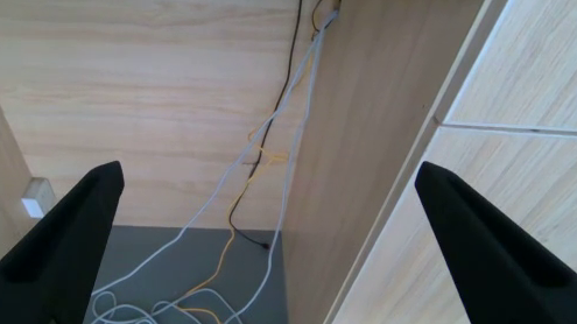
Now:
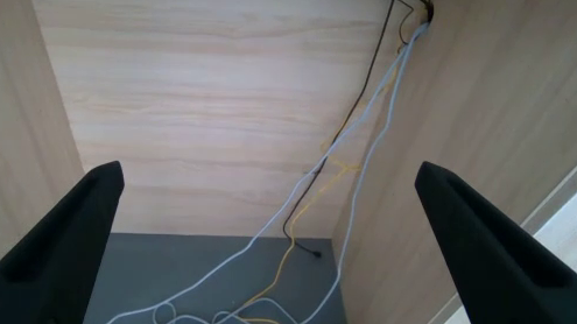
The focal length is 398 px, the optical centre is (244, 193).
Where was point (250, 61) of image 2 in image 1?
[171, 50]
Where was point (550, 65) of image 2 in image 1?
[400, 46]
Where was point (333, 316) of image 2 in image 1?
[273, 306]
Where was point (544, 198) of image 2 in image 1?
[393, 178]
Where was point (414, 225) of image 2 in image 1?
[324, 213]
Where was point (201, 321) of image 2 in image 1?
[139, 310]
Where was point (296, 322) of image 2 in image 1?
[234, 312]
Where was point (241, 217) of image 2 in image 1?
[188, 208]
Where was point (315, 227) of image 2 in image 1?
[262, 219]
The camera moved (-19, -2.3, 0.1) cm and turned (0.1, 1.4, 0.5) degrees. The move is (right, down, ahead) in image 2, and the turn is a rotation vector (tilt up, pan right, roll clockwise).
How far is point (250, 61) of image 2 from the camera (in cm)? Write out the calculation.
In image 1: (171, 50)
Lens distortion: small
With the camera's turn undone = (171, 50) rotated by (-0.1, -1.4, -0.5) degrees = (160, 51)
Disparity in x = 160 - 250 = -90 px
Pixels from centre = 160 - 244 = -84 px
Depth = (focal length * move right - pixels from centre * move ahead) / disparity = (398 * (-19) - (-84) * 0.1) / (-90) = (-7562 - (-8.4)) / (-90) = -7553.6 / (-90) = 83.9 cm
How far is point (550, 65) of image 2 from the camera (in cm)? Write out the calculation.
In image 1: (400, 46)
Lens distortion: small
With the camera's turn undone = (400, 46) rotated by (-0.1, -1.4, -0.5) degrees = (388, 47)
Disparity in x = 388 - 550 = -162 px
Pixels from centre = 388 - 244 = 144 px
Depth = (focal length * move right - pixels from centre * move ahead) / disparity = (398 * (-19) - 144 * 0.1) / (-162) = (-7562 - 14.4) / (-162) = -7576.4 / (-162) = 46.8 cm
